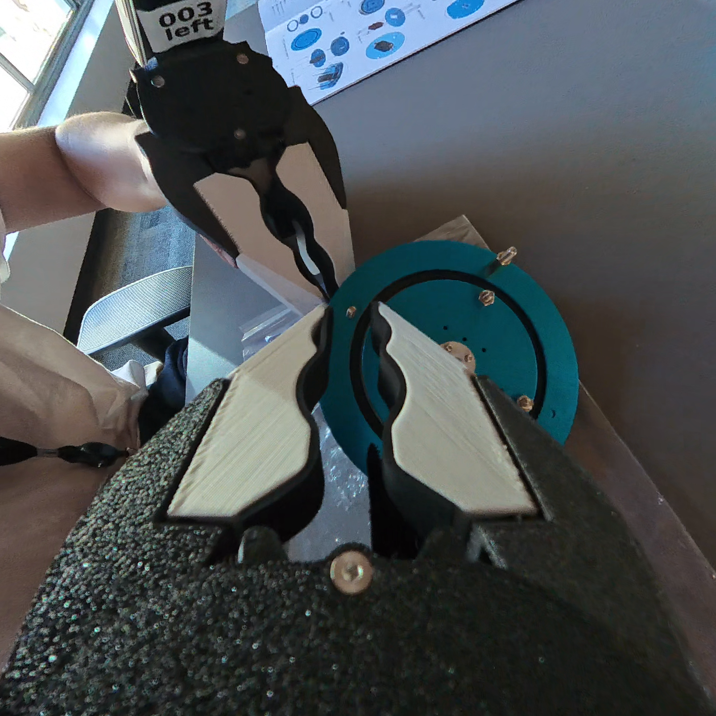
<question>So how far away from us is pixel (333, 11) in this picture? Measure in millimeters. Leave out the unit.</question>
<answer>405</answer>
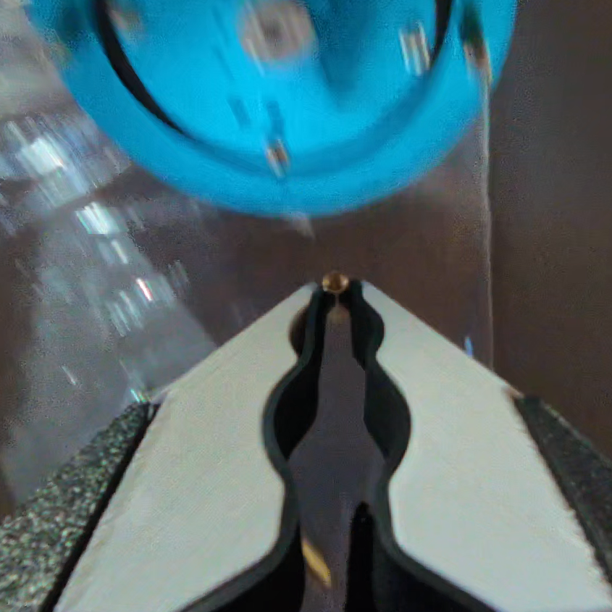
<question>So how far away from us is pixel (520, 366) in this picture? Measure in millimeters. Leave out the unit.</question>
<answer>190</answer>
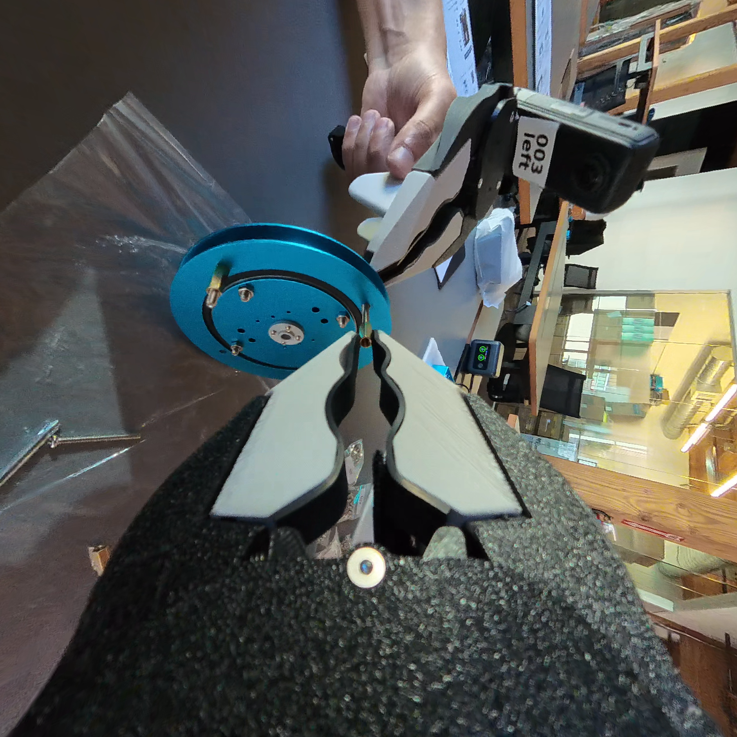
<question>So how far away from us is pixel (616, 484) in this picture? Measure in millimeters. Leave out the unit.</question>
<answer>2142</answer>
